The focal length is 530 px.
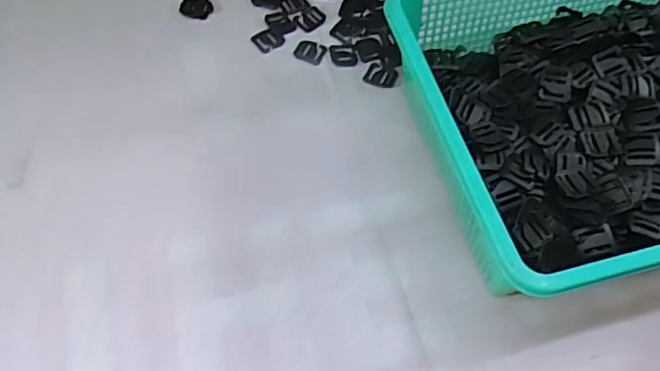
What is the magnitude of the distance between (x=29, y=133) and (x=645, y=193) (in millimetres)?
596

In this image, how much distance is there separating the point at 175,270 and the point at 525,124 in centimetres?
35.1

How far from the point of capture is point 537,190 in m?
0.458

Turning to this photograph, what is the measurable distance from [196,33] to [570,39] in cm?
42.0

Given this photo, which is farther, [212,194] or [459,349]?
[212,194]

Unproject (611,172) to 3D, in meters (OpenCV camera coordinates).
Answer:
(0.246, -0.011, 0.461)

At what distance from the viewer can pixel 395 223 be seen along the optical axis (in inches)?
20.15

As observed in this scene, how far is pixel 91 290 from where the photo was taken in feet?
1.549

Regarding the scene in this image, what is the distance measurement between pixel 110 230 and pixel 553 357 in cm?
41.7

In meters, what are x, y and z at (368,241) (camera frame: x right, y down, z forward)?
(0.036, 0.053, 0.501)

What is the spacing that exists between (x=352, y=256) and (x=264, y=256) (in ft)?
0.269

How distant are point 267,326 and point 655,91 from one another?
431mm

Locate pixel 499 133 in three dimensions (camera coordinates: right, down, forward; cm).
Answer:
(15.6, -4.8, 48.6)

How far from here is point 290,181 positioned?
1.741 feet

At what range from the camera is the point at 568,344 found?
1.506 feet

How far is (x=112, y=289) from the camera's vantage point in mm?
474

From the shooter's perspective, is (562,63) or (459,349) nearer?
(459,349)

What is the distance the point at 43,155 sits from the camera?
53.9 cm

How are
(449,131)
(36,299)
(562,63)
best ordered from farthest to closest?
(562,63) > (36,299) > (449,131)

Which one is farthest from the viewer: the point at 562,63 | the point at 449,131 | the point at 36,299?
the point at 562,63

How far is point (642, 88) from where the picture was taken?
1.680 ft

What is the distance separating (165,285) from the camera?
0.478 m

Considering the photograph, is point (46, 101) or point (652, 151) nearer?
point (652, 151)
